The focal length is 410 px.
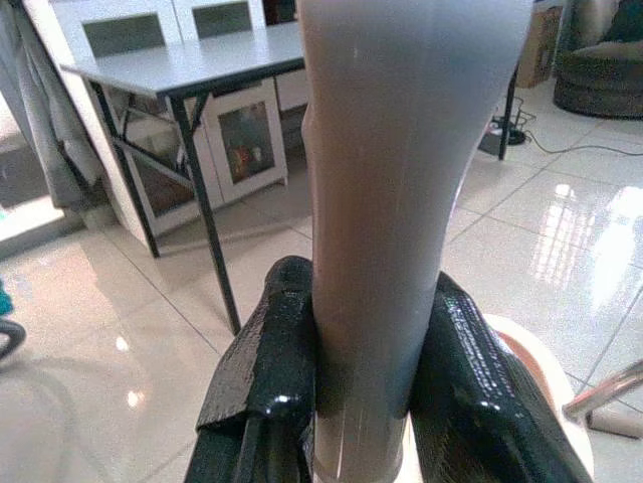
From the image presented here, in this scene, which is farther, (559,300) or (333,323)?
(559,300)

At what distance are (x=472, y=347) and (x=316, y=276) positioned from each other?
26mm

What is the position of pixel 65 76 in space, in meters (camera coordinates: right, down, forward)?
(-0.831, -0.532, 1.302)

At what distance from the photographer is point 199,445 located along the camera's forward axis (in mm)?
57

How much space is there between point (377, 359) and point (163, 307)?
1.253 meters

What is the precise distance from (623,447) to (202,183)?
96.7 cm

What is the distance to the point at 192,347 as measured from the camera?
41.04 inches

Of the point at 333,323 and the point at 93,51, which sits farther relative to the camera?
the point at 93,51

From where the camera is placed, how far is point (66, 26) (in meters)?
1.127

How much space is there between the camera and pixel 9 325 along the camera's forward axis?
3.337 feet

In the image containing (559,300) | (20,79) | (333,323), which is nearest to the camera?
(333,323)

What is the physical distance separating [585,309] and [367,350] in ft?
3.839

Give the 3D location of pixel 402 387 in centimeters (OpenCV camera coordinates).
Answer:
(1.3, 2.5, 7.1)

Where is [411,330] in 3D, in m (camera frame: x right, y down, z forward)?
(0.013, 0.014, 0.064)

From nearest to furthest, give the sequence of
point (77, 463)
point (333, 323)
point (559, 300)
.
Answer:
point (333, 323), point (77, 463), point (559, 300)

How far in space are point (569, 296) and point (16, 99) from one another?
5.977ft

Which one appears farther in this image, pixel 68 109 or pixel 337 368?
pixel 68 109

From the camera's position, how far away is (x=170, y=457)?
836mm

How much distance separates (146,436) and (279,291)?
38.31 inches

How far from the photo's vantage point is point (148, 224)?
1407mm

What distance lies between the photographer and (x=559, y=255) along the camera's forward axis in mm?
1205

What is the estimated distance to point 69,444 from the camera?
0.889 meters

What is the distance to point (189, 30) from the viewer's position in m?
1.328
